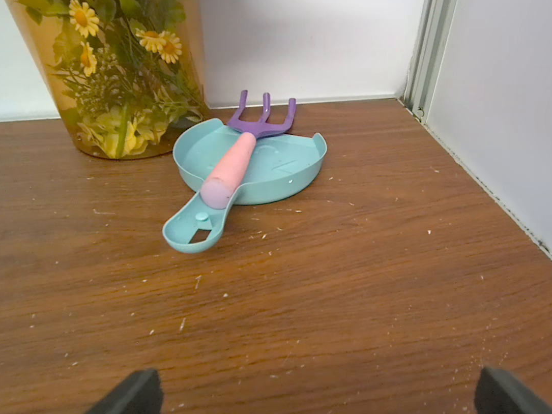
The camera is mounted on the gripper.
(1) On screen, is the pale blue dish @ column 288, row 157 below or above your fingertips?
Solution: Above
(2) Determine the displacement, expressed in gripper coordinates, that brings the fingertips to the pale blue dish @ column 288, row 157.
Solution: Left: 2.2 cm / down: 4.6 cm / forward: 29.6 cm
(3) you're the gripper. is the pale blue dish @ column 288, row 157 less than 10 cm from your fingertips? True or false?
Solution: False
